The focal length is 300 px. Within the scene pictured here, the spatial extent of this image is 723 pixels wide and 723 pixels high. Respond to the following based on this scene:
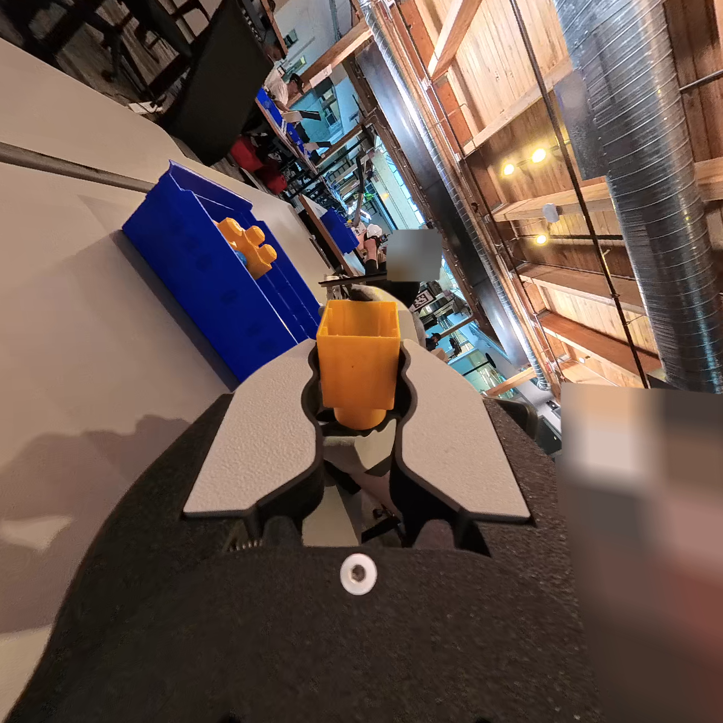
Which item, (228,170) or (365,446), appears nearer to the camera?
(365,446)

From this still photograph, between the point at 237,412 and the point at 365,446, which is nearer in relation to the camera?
the point at 237,412

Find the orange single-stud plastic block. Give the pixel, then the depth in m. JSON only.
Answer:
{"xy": [358, 363], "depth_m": 0.119}

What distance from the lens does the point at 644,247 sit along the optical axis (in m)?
2.197

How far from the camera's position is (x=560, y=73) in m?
2.674

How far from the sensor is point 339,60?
16.334 ft

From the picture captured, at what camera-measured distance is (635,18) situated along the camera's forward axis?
1.593 m

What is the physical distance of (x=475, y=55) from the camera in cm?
413.7

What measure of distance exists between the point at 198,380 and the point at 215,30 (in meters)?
1.169

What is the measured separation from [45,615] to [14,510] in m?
0.056

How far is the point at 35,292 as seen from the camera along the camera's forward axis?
23.2 centimetres

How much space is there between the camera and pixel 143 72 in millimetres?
2717

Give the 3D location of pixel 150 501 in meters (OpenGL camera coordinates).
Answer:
(-0.044, -0.029, -0.063)

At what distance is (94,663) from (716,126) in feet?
12.502

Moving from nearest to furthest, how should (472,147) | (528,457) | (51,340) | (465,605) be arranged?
(465,605) < (528,457) < (51,340) < (472,147)

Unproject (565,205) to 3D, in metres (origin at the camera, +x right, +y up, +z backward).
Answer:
(2.396, 1.842, -3.570)

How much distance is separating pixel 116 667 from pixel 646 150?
2873mm

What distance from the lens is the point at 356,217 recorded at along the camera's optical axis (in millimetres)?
2421
